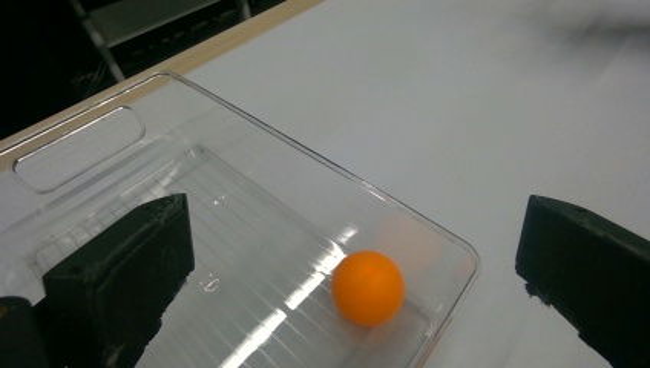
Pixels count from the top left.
1. For the orange ball, is its width over 7.3 centimetres?
no
2. Could you estimate how far the orange ball is from the camera (cm)? Roughly is fine.
Close to 18 centimetres.
